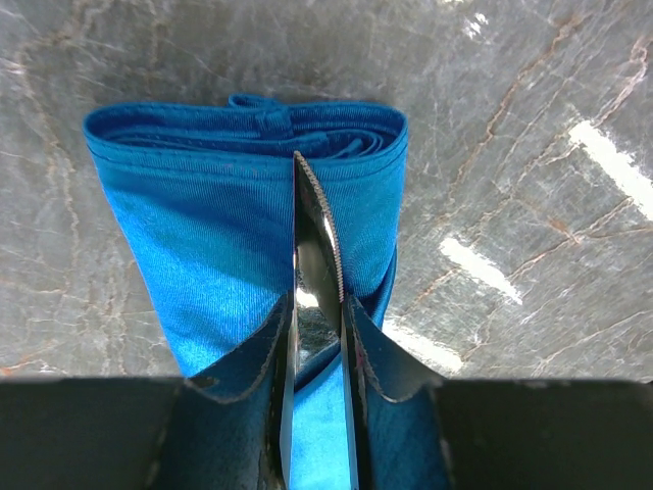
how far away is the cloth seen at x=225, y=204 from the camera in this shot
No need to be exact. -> About 13cm
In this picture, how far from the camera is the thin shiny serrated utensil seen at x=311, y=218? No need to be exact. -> About 13cm
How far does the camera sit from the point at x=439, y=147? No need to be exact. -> About 13cm
